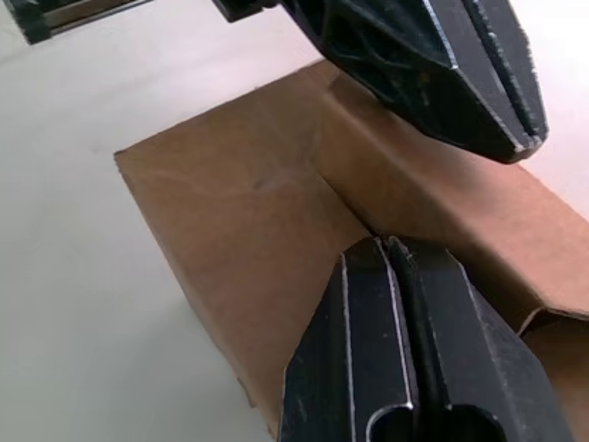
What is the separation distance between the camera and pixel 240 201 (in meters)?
0.12

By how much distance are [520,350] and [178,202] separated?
78mm

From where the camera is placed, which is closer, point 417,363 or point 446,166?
point 417,363

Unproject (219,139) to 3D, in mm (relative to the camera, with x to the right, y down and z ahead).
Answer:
(-17, -18, 128)

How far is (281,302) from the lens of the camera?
0.10 metres

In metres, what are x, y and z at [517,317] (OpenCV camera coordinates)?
(0.036, 0.016, 0.087)

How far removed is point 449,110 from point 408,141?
16 mm

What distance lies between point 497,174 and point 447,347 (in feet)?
0.17

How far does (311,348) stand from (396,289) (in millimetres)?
16

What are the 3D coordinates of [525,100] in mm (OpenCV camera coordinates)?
(36, -19, 85)

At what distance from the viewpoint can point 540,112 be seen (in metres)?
0.09

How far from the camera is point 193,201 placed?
119 millimetres

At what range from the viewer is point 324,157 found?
116 millimetres

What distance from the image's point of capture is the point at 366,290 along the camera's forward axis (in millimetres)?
75

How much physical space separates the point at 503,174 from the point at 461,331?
48 millimetres

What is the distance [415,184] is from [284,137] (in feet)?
0.12

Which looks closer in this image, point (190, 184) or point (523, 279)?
point (523, 279)

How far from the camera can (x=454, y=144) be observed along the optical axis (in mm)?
93

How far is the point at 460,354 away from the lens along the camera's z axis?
62 millimetres

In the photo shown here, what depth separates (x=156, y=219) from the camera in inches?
4.71
